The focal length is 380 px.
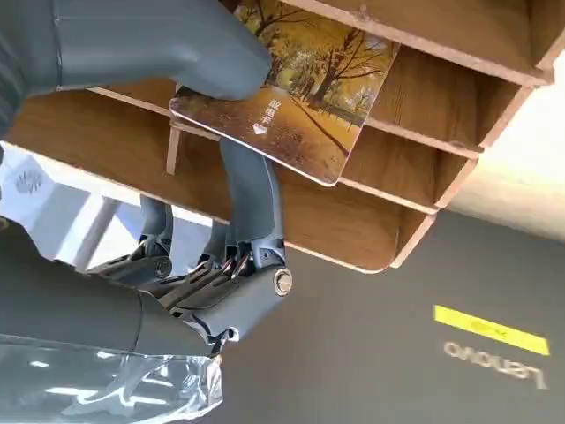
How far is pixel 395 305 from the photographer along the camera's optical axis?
269 mm

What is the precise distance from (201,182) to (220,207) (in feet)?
0.049

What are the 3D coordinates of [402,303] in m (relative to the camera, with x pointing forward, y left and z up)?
(0.271, -0.083, -0.064)

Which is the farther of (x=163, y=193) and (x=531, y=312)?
(x=531, y=312)

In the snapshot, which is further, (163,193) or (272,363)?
(272,363)

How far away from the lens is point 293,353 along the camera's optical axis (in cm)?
23.6

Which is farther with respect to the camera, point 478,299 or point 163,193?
point 478,299

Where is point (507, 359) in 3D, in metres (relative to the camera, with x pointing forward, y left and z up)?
(0.253, -0.145, -0.096)

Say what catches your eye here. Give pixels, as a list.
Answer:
- card [301, 96]

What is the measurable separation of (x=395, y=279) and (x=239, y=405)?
14.0 centimetres

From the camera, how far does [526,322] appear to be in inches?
10.79

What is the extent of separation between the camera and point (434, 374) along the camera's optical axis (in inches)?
9.45

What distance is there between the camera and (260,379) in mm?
223

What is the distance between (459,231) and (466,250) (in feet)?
0.062

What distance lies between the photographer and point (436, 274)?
291 millimetres

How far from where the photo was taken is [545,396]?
0.241 metres

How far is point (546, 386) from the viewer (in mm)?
245

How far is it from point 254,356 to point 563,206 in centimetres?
26.6
